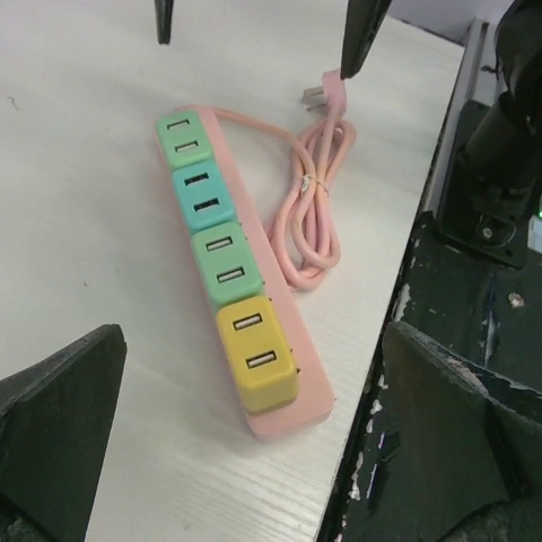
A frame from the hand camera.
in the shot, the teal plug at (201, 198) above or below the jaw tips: above
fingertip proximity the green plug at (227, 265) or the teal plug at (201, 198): green plug
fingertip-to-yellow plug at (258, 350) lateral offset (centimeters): right by 0.1
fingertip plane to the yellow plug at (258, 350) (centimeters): 2.3
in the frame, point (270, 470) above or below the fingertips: below
